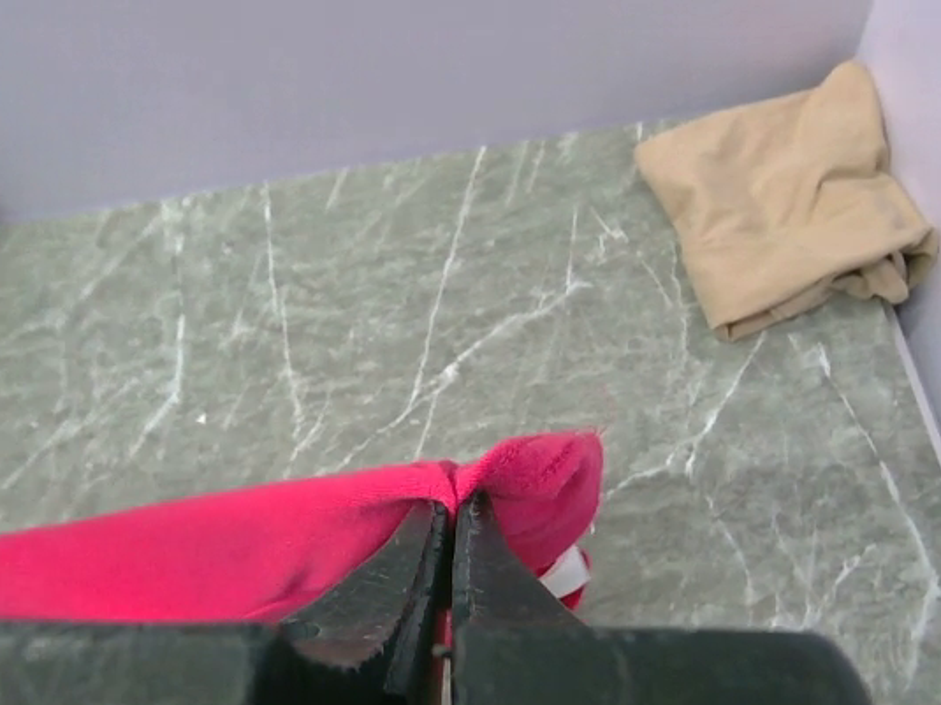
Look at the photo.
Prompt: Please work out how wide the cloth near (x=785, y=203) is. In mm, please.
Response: About 190 mm across.

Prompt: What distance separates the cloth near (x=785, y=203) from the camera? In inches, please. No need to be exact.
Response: Around 23 in.

